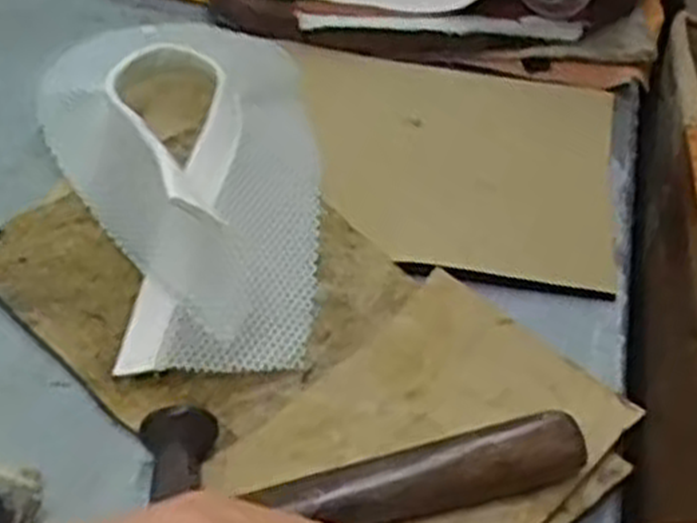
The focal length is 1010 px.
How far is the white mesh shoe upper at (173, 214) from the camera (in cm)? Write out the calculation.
Edge pixels: (178, 22), (178, 368)
True size ≈ 18.7 cm
Size in pixels = 368 − 22 = 346 px
Depth = focal length × true size / size in pixels = 1010 × 18.7 / 346 = 54.6 cm
